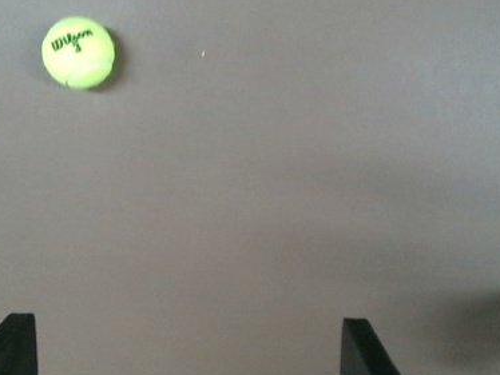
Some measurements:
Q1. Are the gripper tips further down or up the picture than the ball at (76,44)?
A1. down

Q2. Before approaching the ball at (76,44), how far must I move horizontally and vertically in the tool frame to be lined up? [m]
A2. 0.125 meters to the left and 0.133 meters up

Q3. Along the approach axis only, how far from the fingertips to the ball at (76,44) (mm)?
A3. 330 millimeters

